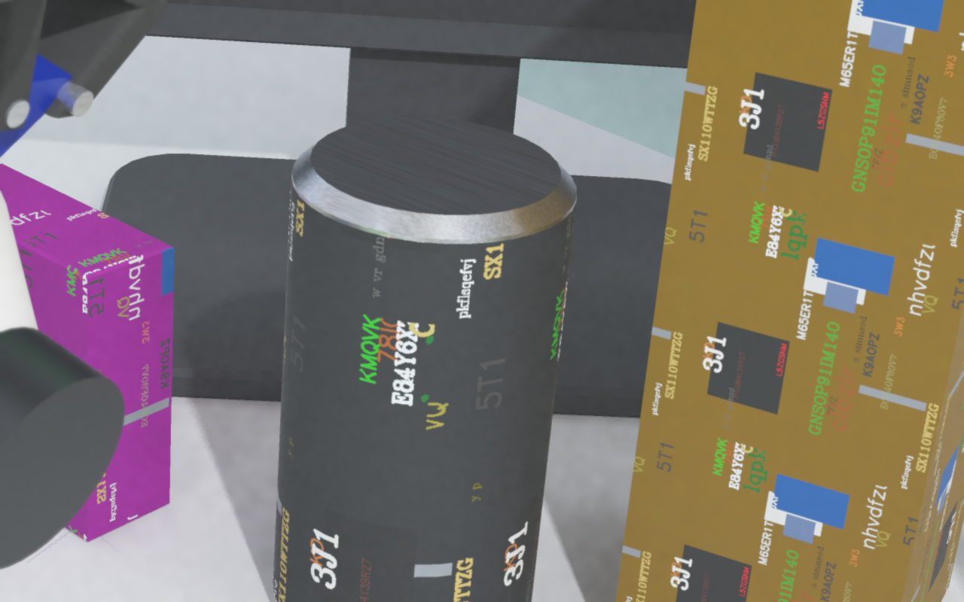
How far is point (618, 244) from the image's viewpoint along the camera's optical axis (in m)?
0.709

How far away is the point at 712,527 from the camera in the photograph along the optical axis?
47.9 centimetres

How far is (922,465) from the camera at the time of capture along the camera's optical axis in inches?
17.71

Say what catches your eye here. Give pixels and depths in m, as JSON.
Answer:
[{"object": "can", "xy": [419, 363], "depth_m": 0.453}]

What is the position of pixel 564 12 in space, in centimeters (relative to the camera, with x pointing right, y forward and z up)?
(2.6, 64.2, 9.1)

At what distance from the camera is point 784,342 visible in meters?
0.453

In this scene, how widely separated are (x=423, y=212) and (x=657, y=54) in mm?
228

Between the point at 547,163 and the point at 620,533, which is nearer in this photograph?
the point at 547,163

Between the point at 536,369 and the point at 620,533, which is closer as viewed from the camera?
the point at 536,369

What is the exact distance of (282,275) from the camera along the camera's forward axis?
66.4cm

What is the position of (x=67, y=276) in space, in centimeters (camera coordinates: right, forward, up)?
(-10.3, 50.4, 0.6)

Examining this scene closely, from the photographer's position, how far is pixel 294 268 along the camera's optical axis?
46.5cm

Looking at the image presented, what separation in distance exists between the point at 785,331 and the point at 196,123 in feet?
1.325

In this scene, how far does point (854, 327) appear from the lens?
444 mm

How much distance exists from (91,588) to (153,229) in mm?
198

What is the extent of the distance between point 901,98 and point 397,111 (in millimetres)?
270

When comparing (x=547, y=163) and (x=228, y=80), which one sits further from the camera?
(x=228, y=80)

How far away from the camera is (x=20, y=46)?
29.4cm
